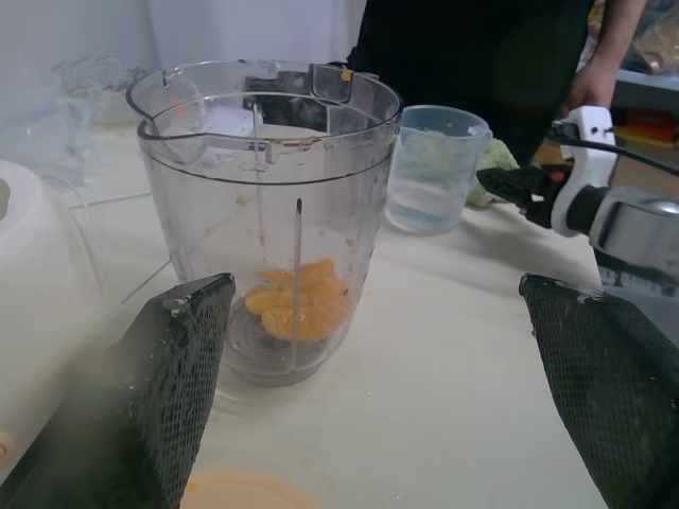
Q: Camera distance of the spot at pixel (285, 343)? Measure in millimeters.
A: The camera is 242 mm from the spot at pixel (285, 343).
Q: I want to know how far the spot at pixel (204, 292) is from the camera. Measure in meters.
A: Looks like 0.082 m.
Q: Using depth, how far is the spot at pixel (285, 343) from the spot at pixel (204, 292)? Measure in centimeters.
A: 16.6 cm
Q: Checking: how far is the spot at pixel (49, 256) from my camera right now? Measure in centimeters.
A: Approximately 16.0 cm.
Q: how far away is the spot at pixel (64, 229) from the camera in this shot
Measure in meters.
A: 0.173 m.
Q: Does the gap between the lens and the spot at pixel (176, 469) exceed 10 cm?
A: nope
